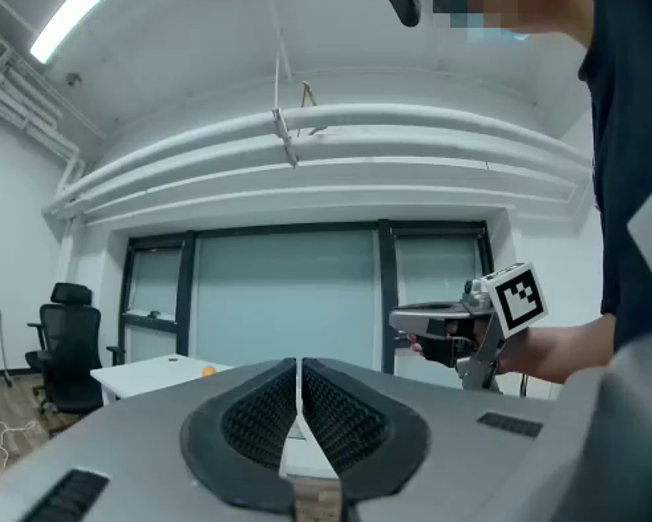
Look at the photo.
**Point (x=324, y=89) is how far from the camera? Answer in a sentence.**
Seen from the camera, point (x=324, y=89) lies at a depth of 1.49 m.

**How far is point (x=130, y=361) from me, looking through this camera? Answer in a sentence.**
Seen from the camera, point (x=130, y=361) lies at a depth of 1.47 m.

**distance from camera to point (x=218, y=280)? Answer in a sentence.**
The image puts point (x=218, y=280) at a depth of 1.61 m.

